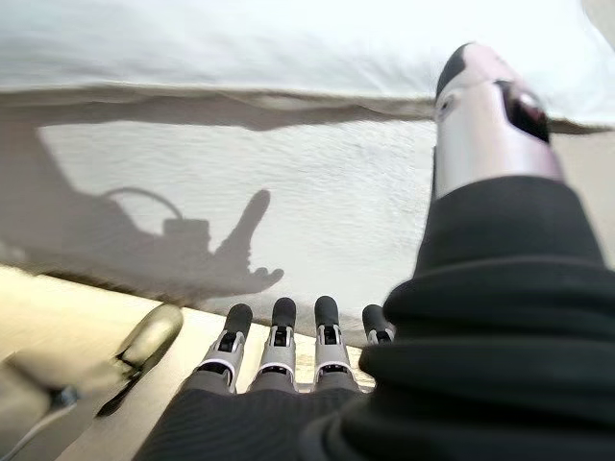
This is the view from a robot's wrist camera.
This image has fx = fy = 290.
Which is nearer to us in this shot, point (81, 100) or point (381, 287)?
point (81, 100)
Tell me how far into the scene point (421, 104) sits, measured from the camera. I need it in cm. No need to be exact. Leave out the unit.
24
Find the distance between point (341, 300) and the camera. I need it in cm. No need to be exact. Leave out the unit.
29
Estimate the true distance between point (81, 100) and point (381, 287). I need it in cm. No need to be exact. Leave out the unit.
28
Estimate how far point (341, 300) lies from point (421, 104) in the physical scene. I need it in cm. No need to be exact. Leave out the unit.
18
